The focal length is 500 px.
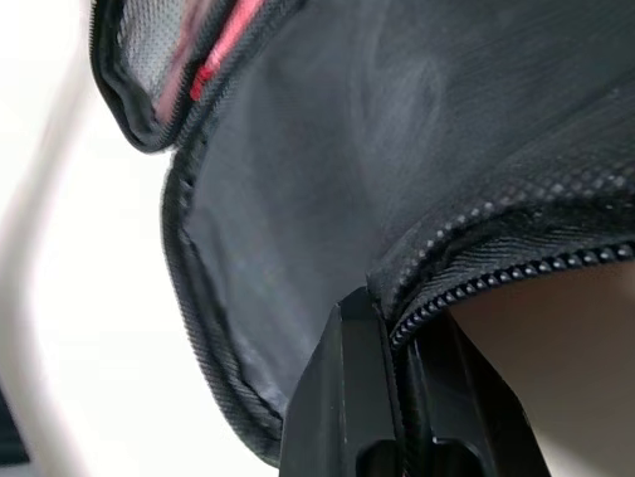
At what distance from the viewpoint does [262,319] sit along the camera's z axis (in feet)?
0.418

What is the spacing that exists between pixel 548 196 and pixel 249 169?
0.093 meters

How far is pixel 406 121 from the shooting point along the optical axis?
0.104 m

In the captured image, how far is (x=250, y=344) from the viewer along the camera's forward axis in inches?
5.05

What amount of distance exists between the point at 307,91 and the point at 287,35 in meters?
0.020

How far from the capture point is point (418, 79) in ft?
0.334

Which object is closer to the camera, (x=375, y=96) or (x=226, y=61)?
(x=375, y=96)

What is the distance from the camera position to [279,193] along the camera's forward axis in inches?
5.11

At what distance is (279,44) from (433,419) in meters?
0.110

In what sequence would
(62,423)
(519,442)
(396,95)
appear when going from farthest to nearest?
(62,423), (396,95), (519,442)

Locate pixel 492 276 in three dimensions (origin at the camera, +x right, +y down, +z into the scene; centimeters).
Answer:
(2.4, 0.5, 6.7)

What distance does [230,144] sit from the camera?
0.488 feet

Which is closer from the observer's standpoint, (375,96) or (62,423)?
(375,96)

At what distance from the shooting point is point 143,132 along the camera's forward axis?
0.616ft

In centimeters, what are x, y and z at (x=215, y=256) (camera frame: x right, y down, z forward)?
(-3.0, 0.5, 14.8)

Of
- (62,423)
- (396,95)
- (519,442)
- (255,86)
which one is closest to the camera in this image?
(519,442)

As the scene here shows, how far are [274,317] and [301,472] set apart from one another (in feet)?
0.217

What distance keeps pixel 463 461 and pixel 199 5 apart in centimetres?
15.4

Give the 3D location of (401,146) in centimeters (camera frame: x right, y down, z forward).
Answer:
(1.8, -1.9, 10.4)

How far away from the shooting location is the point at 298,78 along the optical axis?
0.131 metres

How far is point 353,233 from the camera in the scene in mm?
112
